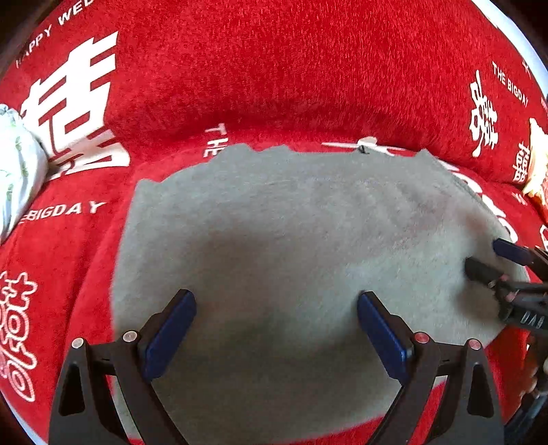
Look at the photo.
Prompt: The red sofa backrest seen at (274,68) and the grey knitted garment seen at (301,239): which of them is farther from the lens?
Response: The red sofa backrest.

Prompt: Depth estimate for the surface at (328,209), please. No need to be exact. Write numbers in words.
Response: One hundred eighty millimetres.

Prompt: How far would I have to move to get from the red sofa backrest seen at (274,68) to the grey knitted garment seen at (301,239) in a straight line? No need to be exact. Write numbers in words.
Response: Two hundred nineteen millimetres.

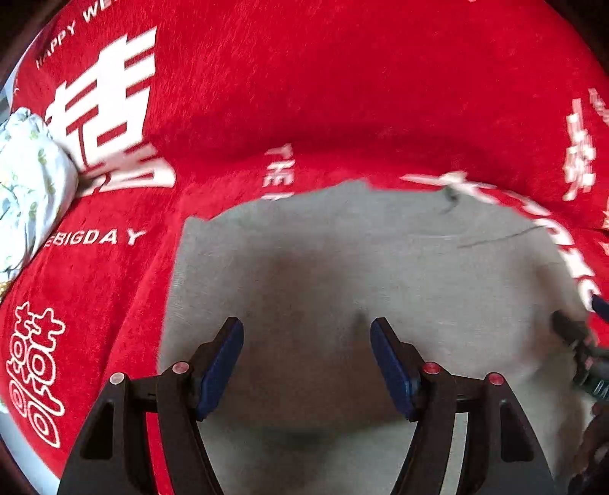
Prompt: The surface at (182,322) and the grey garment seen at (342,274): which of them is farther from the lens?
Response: The grey garment seen at (342,274).

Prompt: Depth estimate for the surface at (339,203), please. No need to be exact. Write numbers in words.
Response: Two hundred thirty-two millimetres.

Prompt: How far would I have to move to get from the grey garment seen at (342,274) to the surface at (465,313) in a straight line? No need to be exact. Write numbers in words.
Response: One hundred eight millimetres.

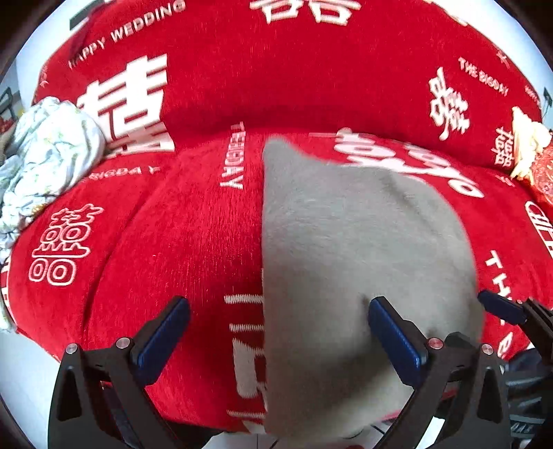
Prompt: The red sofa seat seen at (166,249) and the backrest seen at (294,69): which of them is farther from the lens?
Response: The backrest.

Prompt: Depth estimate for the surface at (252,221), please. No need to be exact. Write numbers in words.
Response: Two hundred thirty-nine millimetres.

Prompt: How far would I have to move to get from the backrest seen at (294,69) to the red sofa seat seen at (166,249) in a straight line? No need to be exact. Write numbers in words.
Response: Three hundred ninety-five millimetres.

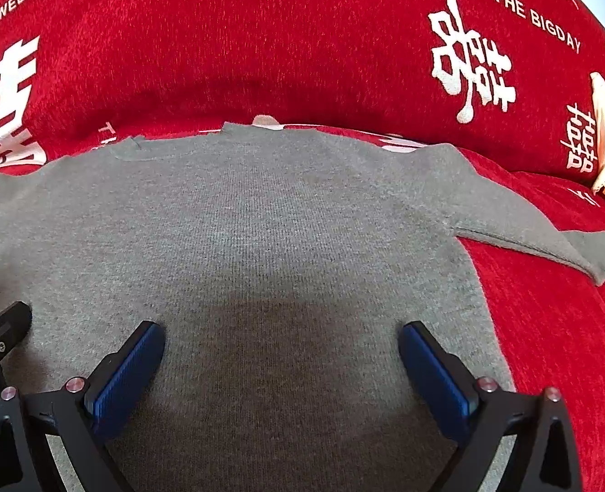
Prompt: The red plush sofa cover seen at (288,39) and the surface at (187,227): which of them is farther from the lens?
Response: The red plush sofa cover seen at (288,39).

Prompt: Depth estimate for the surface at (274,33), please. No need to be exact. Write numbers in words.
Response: Two hundred sixty-five millimetres.

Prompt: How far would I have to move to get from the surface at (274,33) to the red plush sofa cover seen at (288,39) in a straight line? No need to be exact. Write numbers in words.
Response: Eighteen millimetres.

